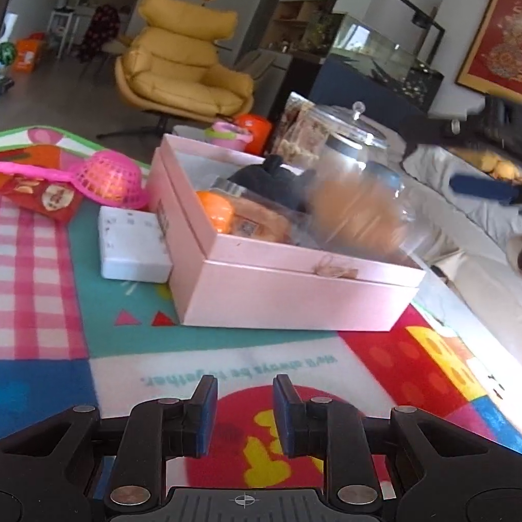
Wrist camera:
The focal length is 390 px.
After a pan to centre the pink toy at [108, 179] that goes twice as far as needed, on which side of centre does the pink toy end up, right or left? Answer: Right
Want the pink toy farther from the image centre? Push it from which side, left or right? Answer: Right
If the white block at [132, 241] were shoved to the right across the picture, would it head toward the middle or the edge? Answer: The middle
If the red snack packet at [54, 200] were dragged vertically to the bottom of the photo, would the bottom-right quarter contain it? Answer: No
